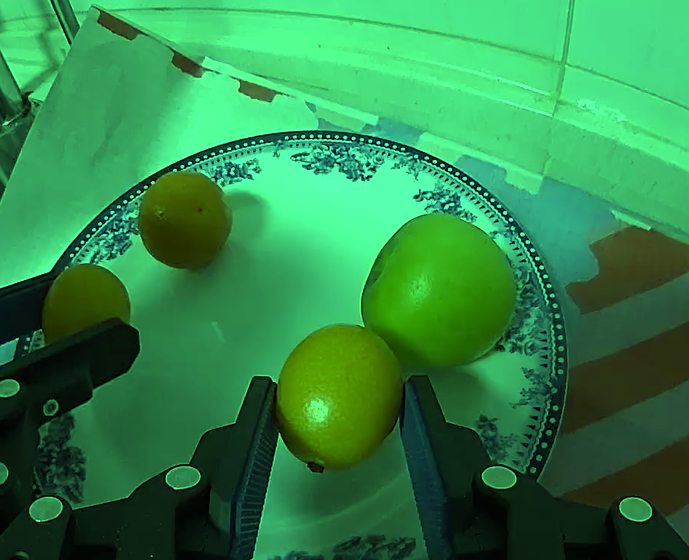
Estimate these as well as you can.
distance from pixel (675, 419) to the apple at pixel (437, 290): 10.5 centimetres.
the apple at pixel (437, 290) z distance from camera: 13.0 centimetres.
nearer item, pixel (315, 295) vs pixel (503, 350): Pixel (503, 350).
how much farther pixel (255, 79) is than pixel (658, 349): 9.3 centimetres.
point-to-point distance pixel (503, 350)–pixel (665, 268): 8.8 centimetres.
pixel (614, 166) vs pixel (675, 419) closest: Pixel (675, 419).
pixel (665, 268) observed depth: 16.5 centimetres.
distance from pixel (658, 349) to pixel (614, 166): 7.9 centimetres.
